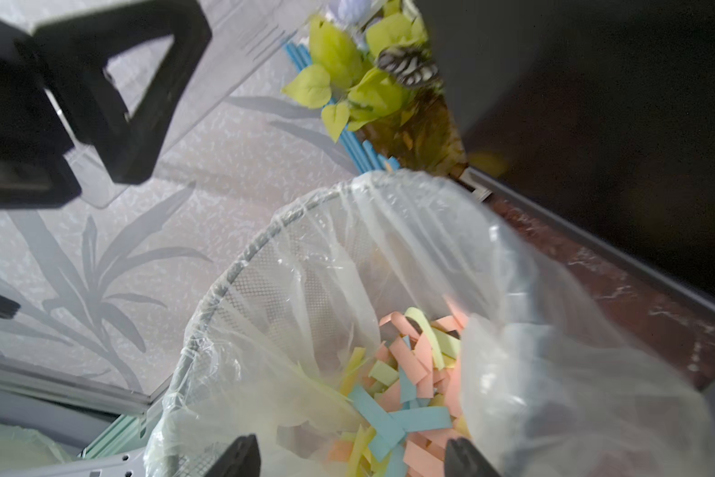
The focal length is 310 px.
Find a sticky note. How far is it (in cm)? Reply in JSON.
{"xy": [427, 418], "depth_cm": 30.0}
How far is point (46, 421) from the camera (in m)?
0.580
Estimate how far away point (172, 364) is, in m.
0.659
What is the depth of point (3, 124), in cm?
11.9
